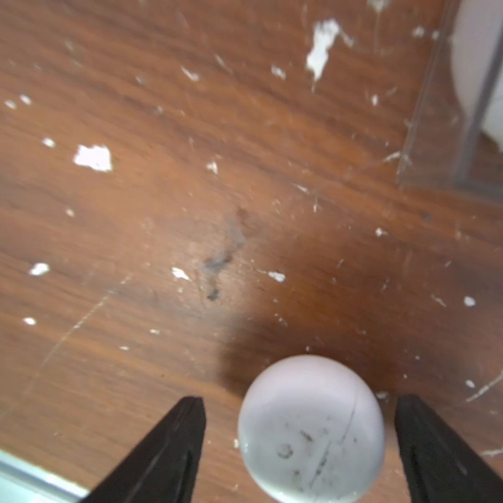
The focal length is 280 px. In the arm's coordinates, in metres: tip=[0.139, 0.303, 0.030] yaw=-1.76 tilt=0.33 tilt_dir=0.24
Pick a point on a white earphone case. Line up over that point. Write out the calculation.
White earphone case: pixel (311, 431)
Where the gripper would land: (290, 412)
Error right in the image ~ 0.008 m
Error up in the image ~ 0.002 m
Image right, in the arm's axes = (cos(yaw), sin(yaw)) = (cos(-1.76), sin(-1.76)) = (-0.188, -0.982)
Image up, in the arm's axes = (-sin(yaw), cos(yaw)) = (0.982, -0.188)
Move = error right * image right + error up * image up = 0.008 * (-0.188, -0.982) + 0.002 * (0.982, -0.188) = (0.000, -0.008) m
Target = tip + move = (0.139, 0.303) + (0.000, -0.008) = (0.139, 0.295) m
Length of the move = sqrt(0.000**2 + (-0.008)**2) = 0.008 m
Lined up before the move (within 0.02 m)? 0.008 < 0.02, so yes
